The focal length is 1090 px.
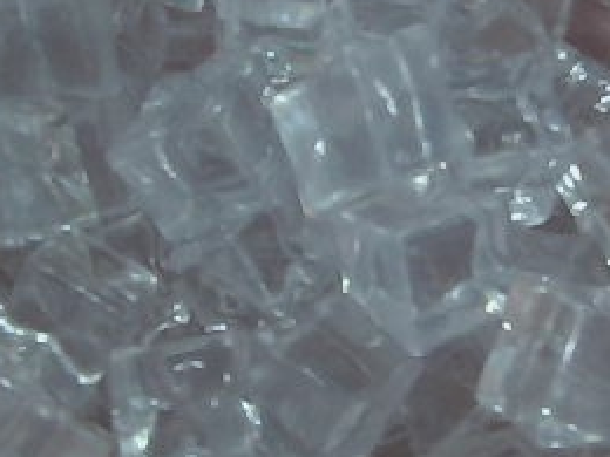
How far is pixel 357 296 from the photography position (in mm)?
173

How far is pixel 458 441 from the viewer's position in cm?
16.8

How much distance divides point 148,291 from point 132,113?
3.5 cm

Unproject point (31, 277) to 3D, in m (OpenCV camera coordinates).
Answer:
(-0.041, 0.007, 0.165)

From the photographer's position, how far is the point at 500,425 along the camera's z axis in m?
0.168

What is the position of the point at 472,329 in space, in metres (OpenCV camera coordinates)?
(0.027, 0.016, 0.172)

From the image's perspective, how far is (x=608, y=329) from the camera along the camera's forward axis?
0.541ft

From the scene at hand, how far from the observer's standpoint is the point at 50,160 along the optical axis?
172 millimetres

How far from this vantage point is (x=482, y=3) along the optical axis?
0.661 feet

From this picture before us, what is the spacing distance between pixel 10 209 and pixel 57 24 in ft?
0.119

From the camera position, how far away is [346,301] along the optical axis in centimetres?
17.3

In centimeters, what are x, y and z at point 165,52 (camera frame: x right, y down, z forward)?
(-2.5, -3.2, 19.6)

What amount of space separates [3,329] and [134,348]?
0.062 ft

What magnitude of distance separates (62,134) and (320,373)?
0.184 feet

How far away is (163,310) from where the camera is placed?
17.1 cm

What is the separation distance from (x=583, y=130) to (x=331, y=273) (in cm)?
5.4

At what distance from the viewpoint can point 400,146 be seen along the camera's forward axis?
0.178 metres

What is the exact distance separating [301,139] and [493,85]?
0.038 meters
